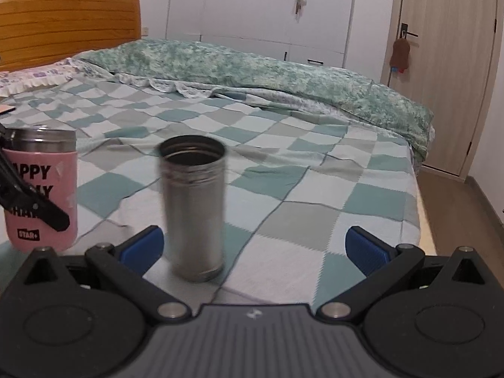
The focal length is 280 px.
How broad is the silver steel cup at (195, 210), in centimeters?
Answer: about 5.6 cm
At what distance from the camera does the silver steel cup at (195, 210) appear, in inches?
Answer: about 9.1 in
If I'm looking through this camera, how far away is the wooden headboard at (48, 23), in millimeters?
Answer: about 1225 mm
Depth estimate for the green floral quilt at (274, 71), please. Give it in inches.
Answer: about 40.1 in
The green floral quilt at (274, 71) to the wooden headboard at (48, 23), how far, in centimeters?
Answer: about 148.8 cm
